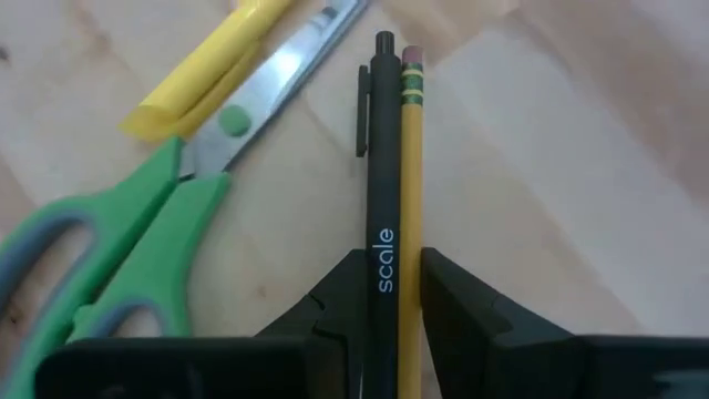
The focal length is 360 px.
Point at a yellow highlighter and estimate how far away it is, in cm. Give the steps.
Pixel: (215, 68)
Edges: (193, 51), (232, 90)
Apparent size = sqrt((232 - 193)**2 + (90 - 51)**2) = 55 px
Actual size ~ 1.8 cm
Depth = focal length * actual size / apparent size = 360 * 1.8 / 55 = 11.8 cm
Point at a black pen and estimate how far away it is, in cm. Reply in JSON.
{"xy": [380, 81], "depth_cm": 11.3}
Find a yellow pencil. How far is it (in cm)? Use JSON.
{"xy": [412, 77], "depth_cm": 11.4}
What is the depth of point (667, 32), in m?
0.14
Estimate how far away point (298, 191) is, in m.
0.12
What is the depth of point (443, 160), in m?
0.13
